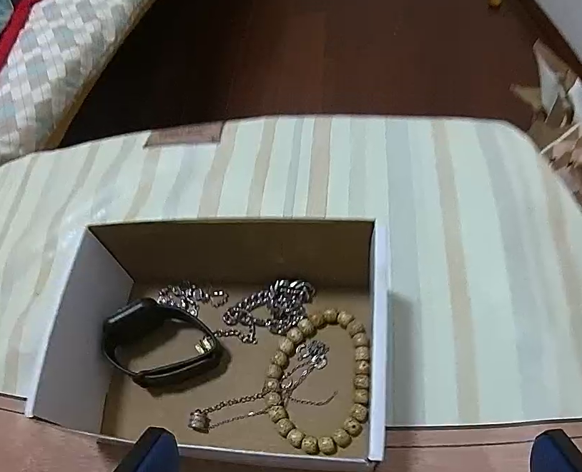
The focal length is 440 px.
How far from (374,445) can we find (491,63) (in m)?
1.277

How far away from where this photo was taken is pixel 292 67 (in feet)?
3.947

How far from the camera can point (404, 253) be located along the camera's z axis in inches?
11.32

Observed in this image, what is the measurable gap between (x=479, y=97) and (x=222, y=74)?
0.717 meters

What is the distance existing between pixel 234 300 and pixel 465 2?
62.21 inches

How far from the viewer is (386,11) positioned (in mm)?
1360

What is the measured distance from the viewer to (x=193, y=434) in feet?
0.782

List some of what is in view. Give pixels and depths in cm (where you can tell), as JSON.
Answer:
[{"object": "thin gold necklace", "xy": [243, 410]}, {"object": "black watch band", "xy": [164, 345]}, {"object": "wooden bead bracelet", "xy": [343, 381]}, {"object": "open cardboard box", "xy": [71, 324], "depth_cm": 23.1}]

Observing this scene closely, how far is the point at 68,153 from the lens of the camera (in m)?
0.411

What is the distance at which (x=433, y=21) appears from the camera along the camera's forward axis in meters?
1.298

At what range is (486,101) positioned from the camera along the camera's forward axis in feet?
3.413

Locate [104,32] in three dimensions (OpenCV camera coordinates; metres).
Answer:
(-0.316, -0.346, 0.631)

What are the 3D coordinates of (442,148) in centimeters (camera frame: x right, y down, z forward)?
(11.9, -7.3, 33.4)

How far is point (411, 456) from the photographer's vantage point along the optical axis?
0.213 meters

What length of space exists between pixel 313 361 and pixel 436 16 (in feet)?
4.707

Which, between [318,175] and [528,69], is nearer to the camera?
[318,175]

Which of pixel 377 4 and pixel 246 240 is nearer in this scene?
pixel 246 240

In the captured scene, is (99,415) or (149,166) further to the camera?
(149,166)
